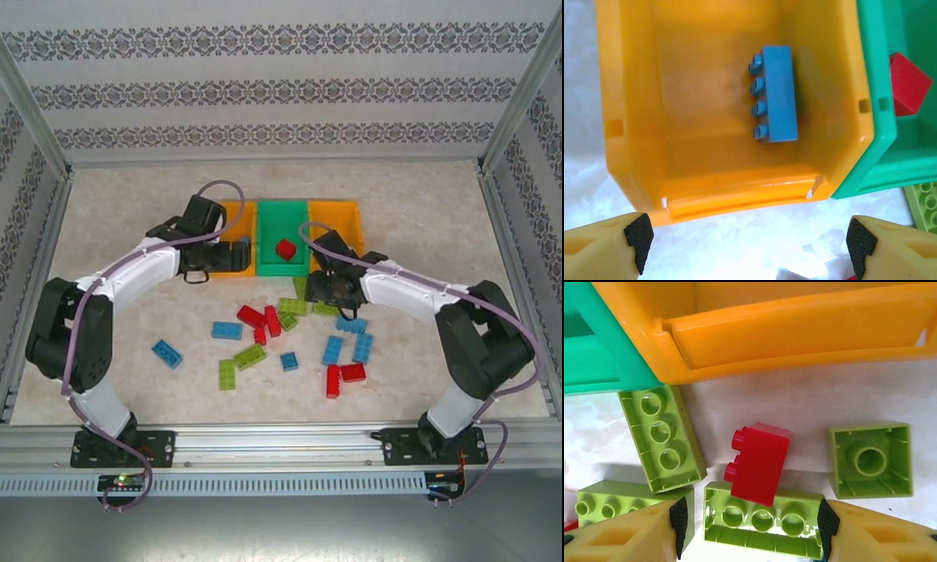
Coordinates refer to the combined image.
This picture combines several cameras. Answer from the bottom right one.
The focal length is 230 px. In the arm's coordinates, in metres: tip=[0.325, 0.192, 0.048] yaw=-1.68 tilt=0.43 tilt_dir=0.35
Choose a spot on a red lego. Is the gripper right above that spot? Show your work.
Red lego: at (759, 460)
Spot straight below the gripper: (755, 504)
Offset right in the image ≈ 0.002 m
Offset up in the image ≈ 0.019 m
Image right, in the arm's axes = (cos(yaw), sin(yaw)) = (cos(-1.68), sin(-1.68)) = (-0.109, -0.994)
Image up, in the arm's axes = (-sin(yaw), cos(yaw)) = (0.994, -0.109)
Move = offset right × image right + offset up × image up = 0.002 × (-0.109, -0.994) + 0.019 × (0.994, -0.109) = (0.019, -0.004) m
Target = tip + move = (0.325, 0.192) + (0.019, -0.004) = (0.344, 0.188) m
Length of the move = √(0.019² + (-0.004)²) = 0.019 m
Lined up (within 0.02 m)? 0.019 < 0.02, so yes
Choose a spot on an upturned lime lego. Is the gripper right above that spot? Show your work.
Upturned lime lego: at (762, 527)
Spot straight below the gripper: (755, 504)
Offset right in the image ≈ 0.000 m
Offset up in the image ≈ -0.021 m
Image right, in the arm's axes = (cos(yaw), sin(yaw)) = (cos(-1.68), sin(-1.68)) = (-0.109, -0.994)
Image up, in the arm's axes = (-sin(yaw), cos(yaw)) = (0.994, -0.109)
Move = offset right × image right + offset up × image up = 0.000 × (-0.109, -0.994) + (-0.021) × (0.994, -0.109) = (-0.021, 0.002) m
Target = tip + move = (0.325, 0.192) + (-0.021, 0.002) = (0.304, 0.194) m
Length of the move = √((-0.021)² + 0.002²) = 0.021 m
Lined up (within 0.02 m)? 0.021 ≥ 0.02, so no
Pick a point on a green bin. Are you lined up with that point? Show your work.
Green bin: at (599, 358)
Spot straight below the gripper: (755, 504)
Offset right in the image ≈ -0.063 m
Offset up in the image ≈ 0.063 m
Image right, in the arm's axes = (cos(yaw), sin(yaw)) = (cos(-1.68), sin(-1.68)) = (-0.109, -0.994)
Image up, in the arm's axes = (-sin(yaw), cos(yaw)) = (0.994, -0.109)
Move = offset right × image right + offset up × image up = -0.063 × (-0.109, -0.994) + 0.063 × (0.994, -0.109) = (0.069, 0.056) m
Target = tip + move = (0.325, 0.192) + (0.069, 0.056) = (0.394, 0.248) m
Length of the move = √(0.069² + 0.056²) = 0.089 m
Lined up (within 0.02 m)? 0.089 ≥ 0.02, so no
